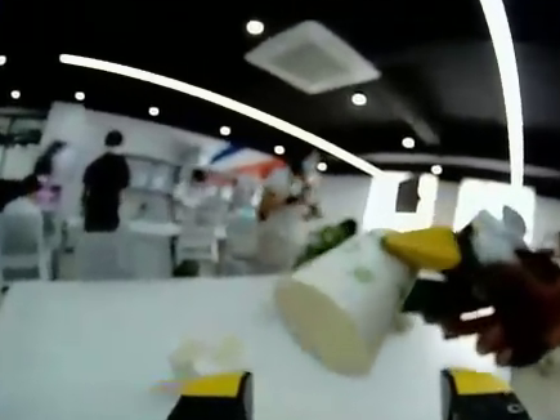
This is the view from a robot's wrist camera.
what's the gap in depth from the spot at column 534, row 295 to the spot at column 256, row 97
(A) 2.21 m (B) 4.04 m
(B)
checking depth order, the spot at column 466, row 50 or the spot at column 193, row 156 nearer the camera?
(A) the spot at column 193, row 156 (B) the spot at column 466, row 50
(B)
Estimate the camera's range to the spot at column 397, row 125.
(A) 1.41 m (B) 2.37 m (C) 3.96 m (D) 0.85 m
(C)
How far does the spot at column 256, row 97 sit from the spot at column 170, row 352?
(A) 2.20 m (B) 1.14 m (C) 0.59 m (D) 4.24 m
(D)
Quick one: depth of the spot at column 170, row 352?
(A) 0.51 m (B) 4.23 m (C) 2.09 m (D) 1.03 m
(A)
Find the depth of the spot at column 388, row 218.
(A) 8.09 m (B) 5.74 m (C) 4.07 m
(B)
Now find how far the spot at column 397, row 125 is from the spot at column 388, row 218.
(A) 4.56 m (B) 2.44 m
(B)
